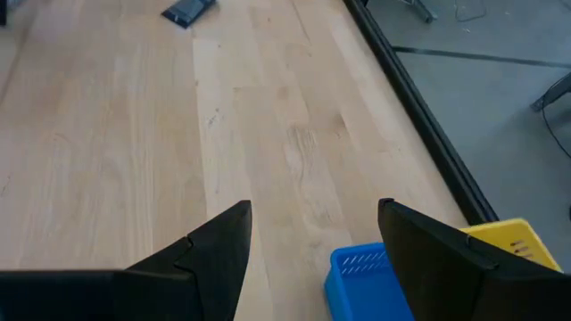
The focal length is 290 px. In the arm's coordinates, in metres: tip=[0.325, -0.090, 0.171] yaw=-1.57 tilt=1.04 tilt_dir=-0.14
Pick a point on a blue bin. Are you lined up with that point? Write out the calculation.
Blue bin: at (366, 295)
Where the gripper would land if lowered straight down: (252, 305)
Error right in the image ≈ 0.103 m
Error up in the image ≈ 0.014 m
Image right, in the arm's axes = (cos(yaw), sin(yaw)) = (cos(-1.57), sin(-1.57)) = (0.001, -1.000)
Image up, in the arm's axes = (-sin(yaw), cos(yaw)) = (1.000, 0.001)
Move = error right · image right + error up · image up = 0.103 · (0.001, -1.000) + 0.014 · (1.000, 0.001) = (0.014, -0.103) m
Goal = tip + move = (0.325, -0.090) + (0.014, -0.103) = (0.339, -0.193) m
Length of the move = √(0.014² + (-0.103)²) = 0.104 m
Lined up (within 0.02 m)? 0.104 ≥ 0.02, so no
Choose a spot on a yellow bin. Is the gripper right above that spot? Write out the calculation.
Yellow bin: at (510, 234)
Where the gripper would land if lowered straight down: (252, 305)
Error right in the image ≈ 0.253 m
Error up in the image ≈ 0.071 m
Image right, in the arm's axes = (cos(yaw), sin(yaw)) = (cos(-1.57), sin(-1.57)) = (0.001, -1.000)
Image up, in the arm's axes = (-sin(yaw), cos(yaw)) = (1.000, 0.001)
Move = error right · image right + error up · image up = 0.253 · (0.001, -1.000) + 0.071 · (1.000, 0.001) = (0.071, -0.253) m
Goal = tip + move = (0.325, -0.090) + (0.071, -0.253) = (0.396, -0.343) m
Length of the move = √(0.071² + (-0.253)²) = 0.263 m
Lined up (within 0.02 m)? 0.263 ≥ 0.02, so no
